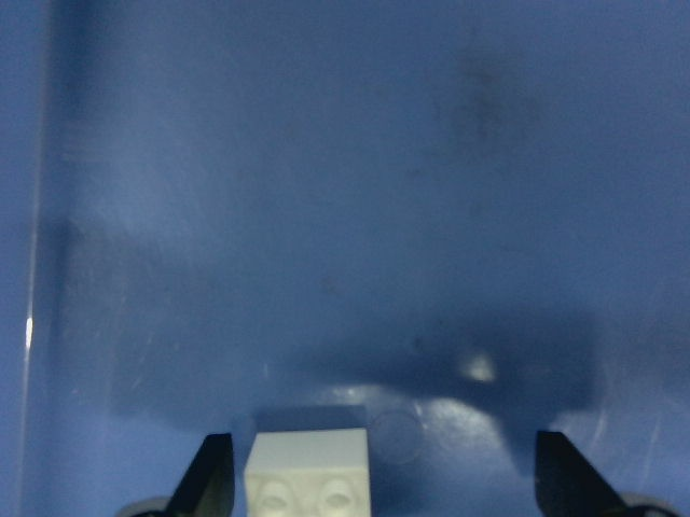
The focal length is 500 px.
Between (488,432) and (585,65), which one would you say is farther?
(488,432)

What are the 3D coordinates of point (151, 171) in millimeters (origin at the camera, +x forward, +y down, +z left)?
(136, -24, 53)

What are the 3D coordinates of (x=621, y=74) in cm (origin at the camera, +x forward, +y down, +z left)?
(12.9, -4.8, -7.1)

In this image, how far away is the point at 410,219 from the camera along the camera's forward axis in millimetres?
137

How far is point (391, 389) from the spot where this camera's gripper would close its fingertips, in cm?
2.4

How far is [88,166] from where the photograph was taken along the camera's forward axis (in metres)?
0.14

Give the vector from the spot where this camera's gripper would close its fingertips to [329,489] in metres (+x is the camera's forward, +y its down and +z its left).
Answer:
(-0.029, 0.003, 0.017)

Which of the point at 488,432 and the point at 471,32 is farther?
the point at 488,432

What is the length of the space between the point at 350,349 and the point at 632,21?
114 mm

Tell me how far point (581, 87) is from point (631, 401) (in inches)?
3.59

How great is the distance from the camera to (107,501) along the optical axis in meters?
0.16

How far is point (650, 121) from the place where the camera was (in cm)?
13.2

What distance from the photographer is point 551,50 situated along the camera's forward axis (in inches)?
5.06

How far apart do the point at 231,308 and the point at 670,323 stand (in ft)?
0.41

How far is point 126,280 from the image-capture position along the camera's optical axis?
0.14 m

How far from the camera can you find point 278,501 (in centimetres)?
13.2

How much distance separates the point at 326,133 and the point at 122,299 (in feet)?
0.24

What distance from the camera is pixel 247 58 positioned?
130mm

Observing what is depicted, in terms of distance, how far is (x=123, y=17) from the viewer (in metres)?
0.13

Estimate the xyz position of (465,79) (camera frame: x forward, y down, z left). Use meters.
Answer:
(0.130, -0.047, -0.031)

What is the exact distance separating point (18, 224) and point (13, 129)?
0.082 feet

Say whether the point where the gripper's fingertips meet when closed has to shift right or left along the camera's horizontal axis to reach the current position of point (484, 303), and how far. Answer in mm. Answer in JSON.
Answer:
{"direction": "right", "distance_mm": 26}

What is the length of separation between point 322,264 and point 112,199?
0.06 meters
